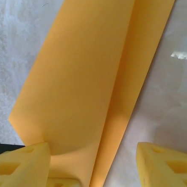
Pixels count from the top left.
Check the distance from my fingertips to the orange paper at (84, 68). roughly 4.6 cm
